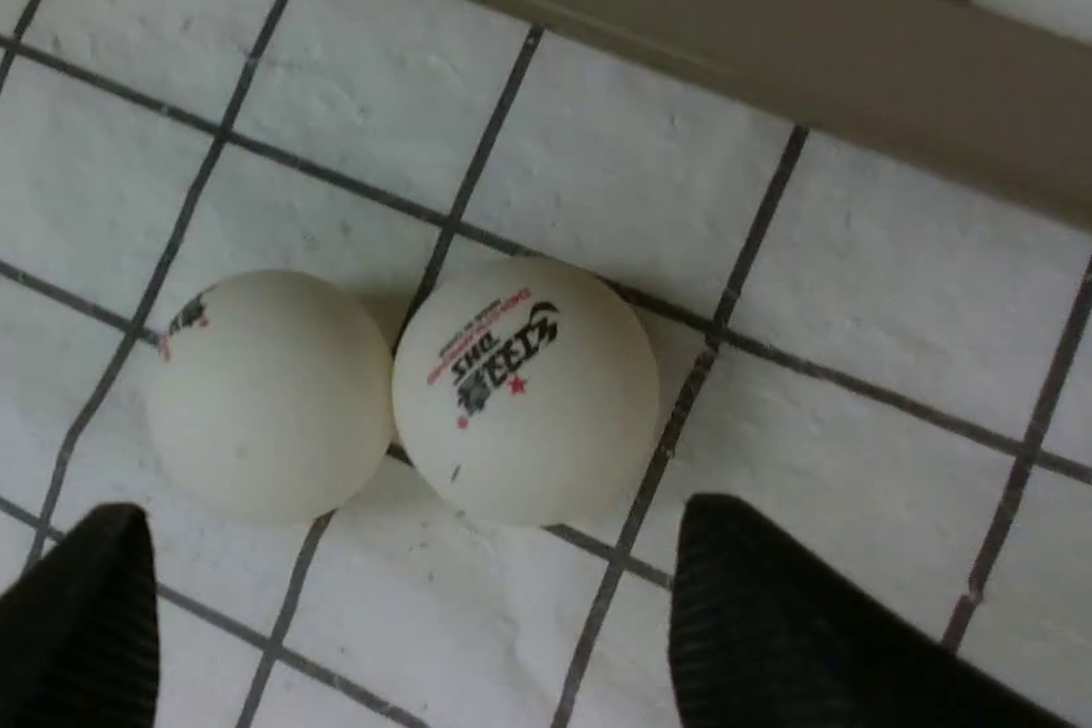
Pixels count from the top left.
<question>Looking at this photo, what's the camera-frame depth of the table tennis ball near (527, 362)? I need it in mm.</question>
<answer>164mm from the camera.</answer>
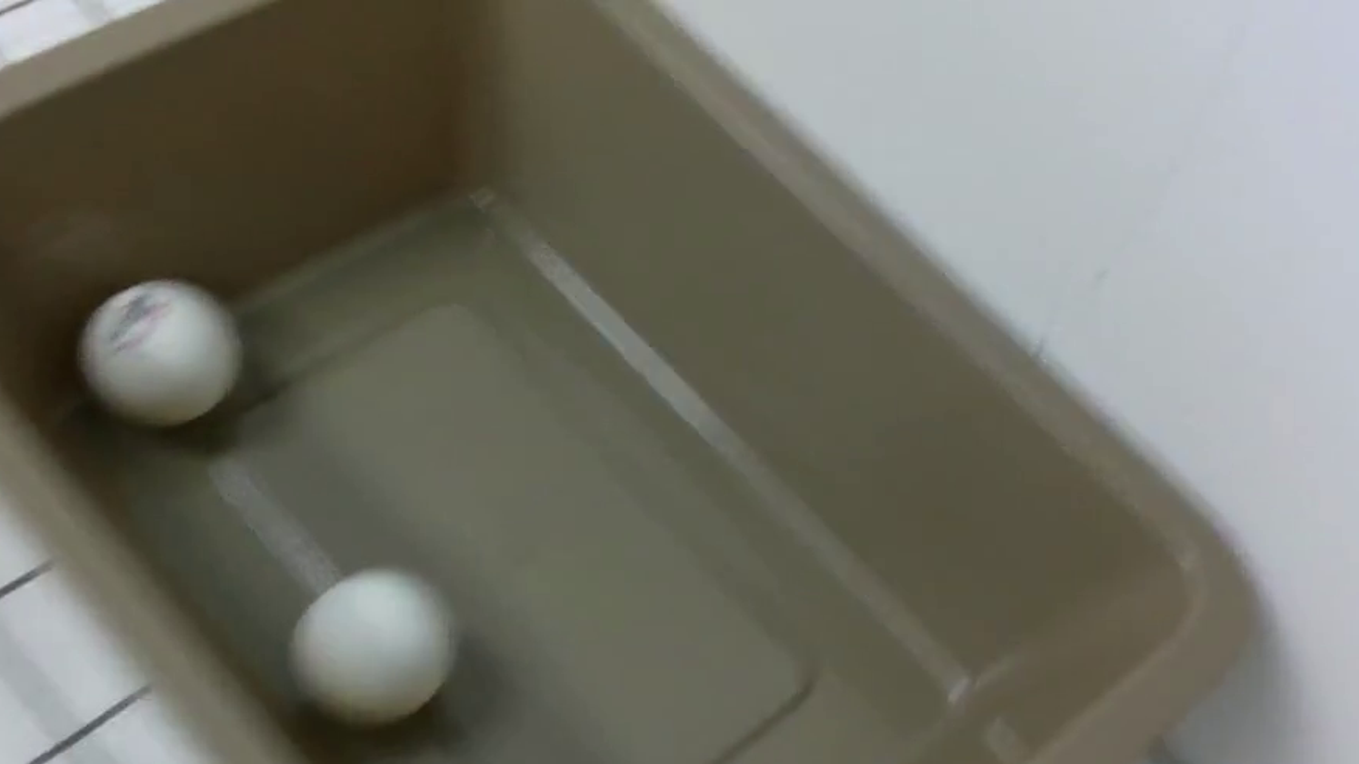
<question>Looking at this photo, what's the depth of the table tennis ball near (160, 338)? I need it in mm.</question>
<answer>389mm from the camera.</answer>
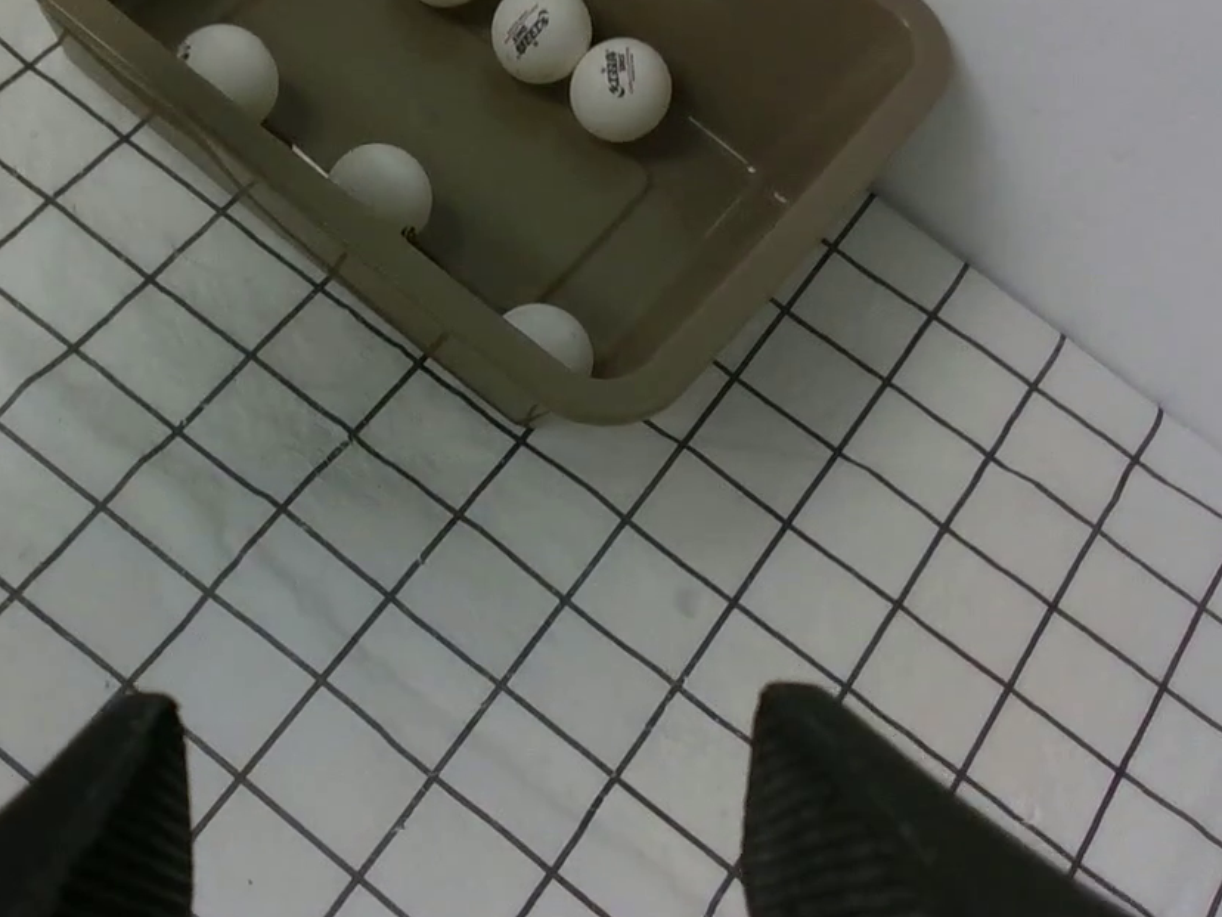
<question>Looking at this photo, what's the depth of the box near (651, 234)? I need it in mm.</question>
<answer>539mm from the camera.</answer>
